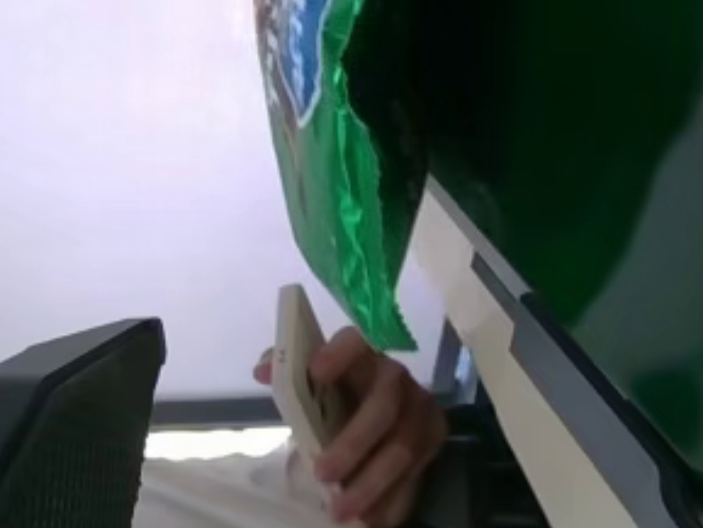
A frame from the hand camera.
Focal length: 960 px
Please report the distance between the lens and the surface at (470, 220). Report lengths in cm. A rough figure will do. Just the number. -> 23
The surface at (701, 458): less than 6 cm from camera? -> No
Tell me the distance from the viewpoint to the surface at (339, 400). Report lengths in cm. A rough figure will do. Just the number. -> 51
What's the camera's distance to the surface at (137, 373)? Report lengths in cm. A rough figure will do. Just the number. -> 10
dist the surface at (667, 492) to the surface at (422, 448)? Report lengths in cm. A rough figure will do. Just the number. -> 41
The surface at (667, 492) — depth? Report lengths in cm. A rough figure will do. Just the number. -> 14
